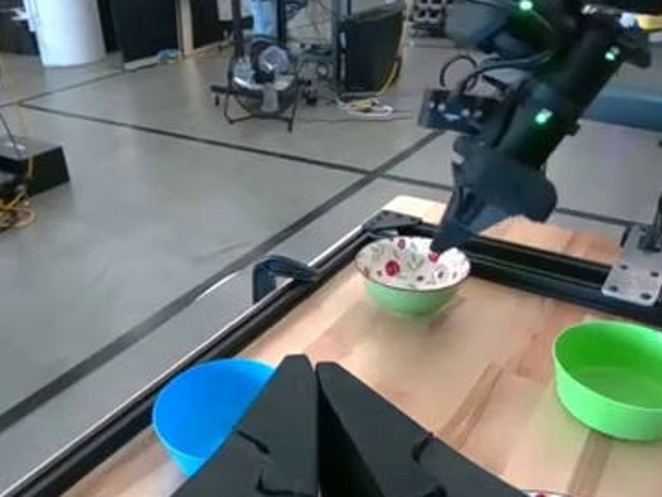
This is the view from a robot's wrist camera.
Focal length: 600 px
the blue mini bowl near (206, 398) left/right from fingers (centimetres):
left 6
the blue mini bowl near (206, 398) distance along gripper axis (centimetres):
36
